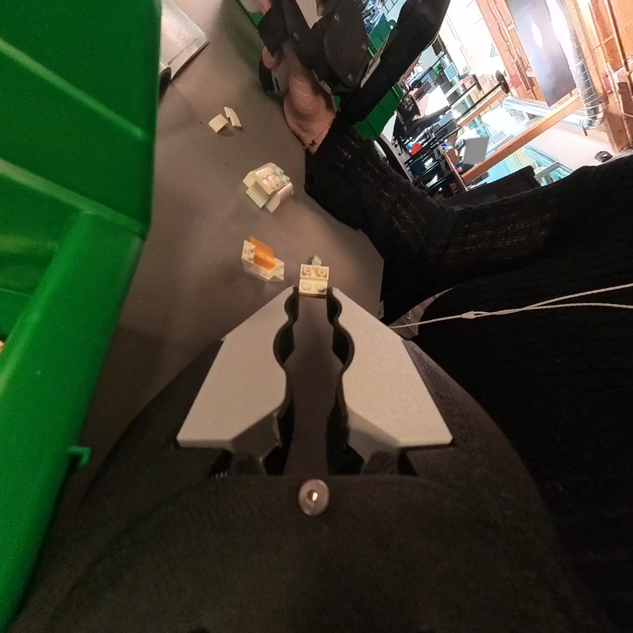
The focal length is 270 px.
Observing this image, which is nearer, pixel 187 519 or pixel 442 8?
pixel 187 519

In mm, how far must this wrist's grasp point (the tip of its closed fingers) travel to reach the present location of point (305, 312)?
51

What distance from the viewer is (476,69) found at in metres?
4.67

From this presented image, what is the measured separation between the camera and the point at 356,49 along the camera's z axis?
25.9 centimetres

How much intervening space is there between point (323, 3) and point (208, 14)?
0.15 meters

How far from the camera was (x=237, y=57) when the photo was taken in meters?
0.30

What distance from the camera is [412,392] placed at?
7.6 cm

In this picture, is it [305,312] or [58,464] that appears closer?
[58,464]

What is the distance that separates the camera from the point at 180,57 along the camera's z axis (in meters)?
0.21

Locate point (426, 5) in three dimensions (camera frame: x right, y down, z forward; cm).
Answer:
(8.2, -23.1, 19.8)

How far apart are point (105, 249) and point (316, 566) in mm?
85

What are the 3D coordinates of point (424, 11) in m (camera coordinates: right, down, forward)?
(0.081, -0.229, 0.199)

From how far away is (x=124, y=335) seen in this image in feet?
0.36

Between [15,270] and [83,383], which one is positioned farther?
[15,270]

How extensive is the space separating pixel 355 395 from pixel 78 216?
3.50 inches

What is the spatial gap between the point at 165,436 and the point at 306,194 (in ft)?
0.89

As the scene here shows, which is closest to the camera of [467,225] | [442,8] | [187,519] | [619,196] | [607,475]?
[187,519]

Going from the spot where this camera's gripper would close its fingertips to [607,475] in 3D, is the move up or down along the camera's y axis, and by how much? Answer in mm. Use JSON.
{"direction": "down", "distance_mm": 103}

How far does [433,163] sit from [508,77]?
2118mm

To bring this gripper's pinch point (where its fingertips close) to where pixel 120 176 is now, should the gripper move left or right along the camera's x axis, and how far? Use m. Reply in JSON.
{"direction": "left", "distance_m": 0.049}

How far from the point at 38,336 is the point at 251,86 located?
35.7cm

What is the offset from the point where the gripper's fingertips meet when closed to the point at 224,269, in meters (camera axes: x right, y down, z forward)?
(-0.057, -0.014, 0.011)

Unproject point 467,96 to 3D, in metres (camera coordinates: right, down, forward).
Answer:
(2.704, -3.951, 4.761)

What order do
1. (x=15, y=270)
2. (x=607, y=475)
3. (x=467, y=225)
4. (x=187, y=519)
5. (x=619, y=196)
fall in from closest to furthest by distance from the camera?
1. (x=187, y=519)
2. (x=15, y=270)
3. (x=607, y=475)
4. (x=619, y=196)
5. (x=467, y=225)

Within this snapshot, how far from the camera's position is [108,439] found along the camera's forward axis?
0.10m

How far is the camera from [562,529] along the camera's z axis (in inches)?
5.76

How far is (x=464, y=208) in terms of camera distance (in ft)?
1.20
